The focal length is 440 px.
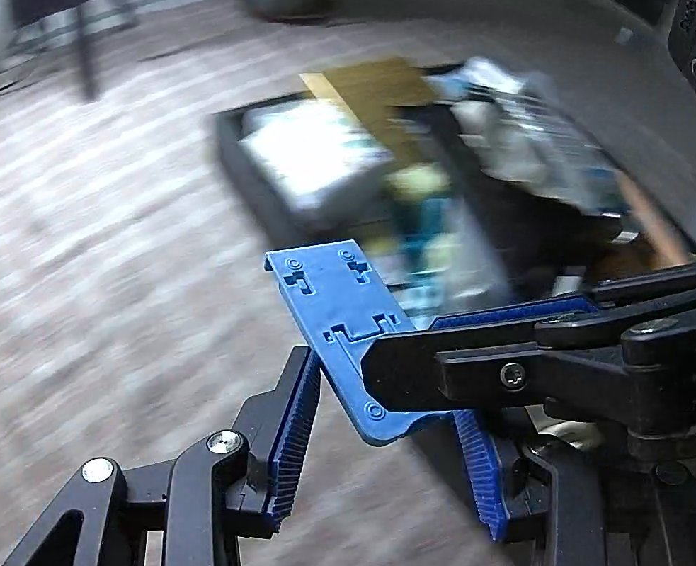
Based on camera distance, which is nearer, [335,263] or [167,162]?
[335,263]

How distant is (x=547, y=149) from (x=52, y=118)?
41.5cm

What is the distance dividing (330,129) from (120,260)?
0.159m

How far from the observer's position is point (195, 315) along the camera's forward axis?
0.249 meters

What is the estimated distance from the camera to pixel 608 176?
0.769 feet

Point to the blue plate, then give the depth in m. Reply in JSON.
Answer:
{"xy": [333, 301], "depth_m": 0.134}

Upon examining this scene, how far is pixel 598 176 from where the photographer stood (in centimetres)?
23.0

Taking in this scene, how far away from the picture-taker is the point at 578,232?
0.224m

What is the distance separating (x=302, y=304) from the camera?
130 millimetres

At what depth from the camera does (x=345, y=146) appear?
0.758 ft

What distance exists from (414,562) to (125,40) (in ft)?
1.838

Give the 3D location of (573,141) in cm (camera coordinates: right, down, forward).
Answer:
(14.6, -9.0, 24.4)

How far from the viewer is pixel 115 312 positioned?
0.783ft

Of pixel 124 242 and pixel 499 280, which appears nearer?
pixel 499 280

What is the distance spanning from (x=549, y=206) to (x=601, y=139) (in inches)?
13.36

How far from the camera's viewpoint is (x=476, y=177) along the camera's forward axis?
0.232m

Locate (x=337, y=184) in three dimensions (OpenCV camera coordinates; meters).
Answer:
(-0.006, -0.051, 0.223)

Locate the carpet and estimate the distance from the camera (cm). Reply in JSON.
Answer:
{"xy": [29, 292], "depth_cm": 23.0}

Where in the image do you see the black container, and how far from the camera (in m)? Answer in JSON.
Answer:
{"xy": [255, 179], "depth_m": 0.258}

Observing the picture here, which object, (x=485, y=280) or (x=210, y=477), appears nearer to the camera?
(x=210, y=477)
